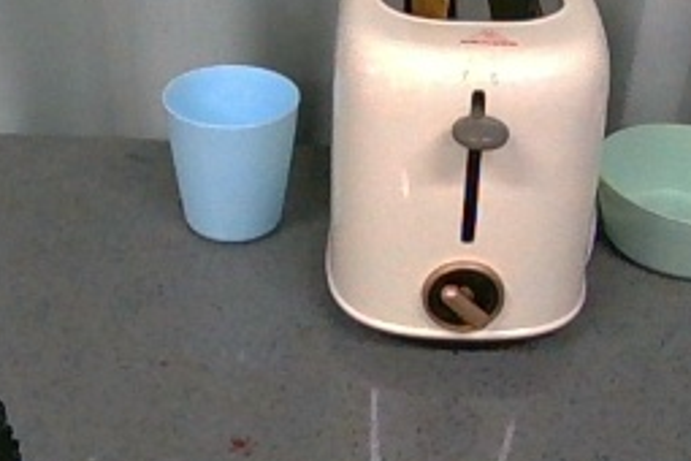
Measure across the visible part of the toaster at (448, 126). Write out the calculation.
Actual size ≈ 12.5 cm
Endpoints: (334, 120), (602, 136)
Size in pixels = √((602 - 334)² + (136 - 120)²) = 268 px
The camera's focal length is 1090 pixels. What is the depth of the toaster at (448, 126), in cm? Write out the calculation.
Distance from the camera = focal length · actual size / size in pixels = 1090 · 12.5 / 268 = 50.8 cm
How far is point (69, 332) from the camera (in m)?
0.564
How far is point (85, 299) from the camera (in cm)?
58.8
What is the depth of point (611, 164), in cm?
67.8
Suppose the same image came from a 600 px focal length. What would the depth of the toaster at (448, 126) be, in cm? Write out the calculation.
Distance from the camera = focal length · actual size / size in pixels = 600 · 12.5 / 268 = 28.0 cm
